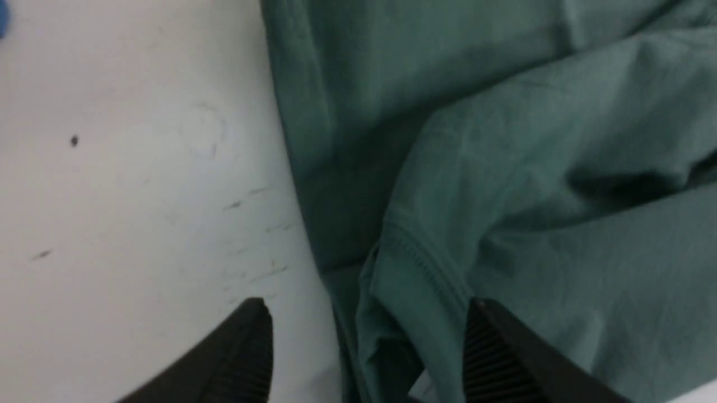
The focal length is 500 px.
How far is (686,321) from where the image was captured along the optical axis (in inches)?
8.20

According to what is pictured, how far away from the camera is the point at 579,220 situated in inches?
8.74

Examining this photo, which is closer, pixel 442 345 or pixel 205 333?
pixel 442 345

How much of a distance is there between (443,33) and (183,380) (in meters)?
0.201

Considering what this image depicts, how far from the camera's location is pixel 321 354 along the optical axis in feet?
0.751

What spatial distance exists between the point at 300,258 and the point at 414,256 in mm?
71

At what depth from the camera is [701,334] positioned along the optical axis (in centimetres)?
21.0

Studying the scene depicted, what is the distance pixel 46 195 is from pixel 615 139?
24.8 cm

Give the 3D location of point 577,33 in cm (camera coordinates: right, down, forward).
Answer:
(10.5, -8.5, 24.7)

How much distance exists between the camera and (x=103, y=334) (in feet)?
0.701

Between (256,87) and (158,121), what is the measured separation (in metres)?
0.045

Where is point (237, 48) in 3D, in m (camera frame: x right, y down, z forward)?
(-0.055, -0.071, 0.225)

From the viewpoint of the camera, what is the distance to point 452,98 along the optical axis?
0.777 feet

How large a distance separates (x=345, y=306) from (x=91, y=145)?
12.7 centimetres

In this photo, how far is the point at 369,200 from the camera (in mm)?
226

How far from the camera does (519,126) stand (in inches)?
8.32

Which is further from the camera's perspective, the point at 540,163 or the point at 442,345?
the point at 540,163

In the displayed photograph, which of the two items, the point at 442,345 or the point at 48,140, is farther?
the point at 48,140

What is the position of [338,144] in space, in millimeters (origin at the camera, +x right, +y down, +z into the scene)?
(-10, -28, 227)

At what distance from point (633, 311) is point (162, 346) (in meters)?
0.195

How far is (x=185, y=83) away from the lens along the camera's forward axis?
0.221m
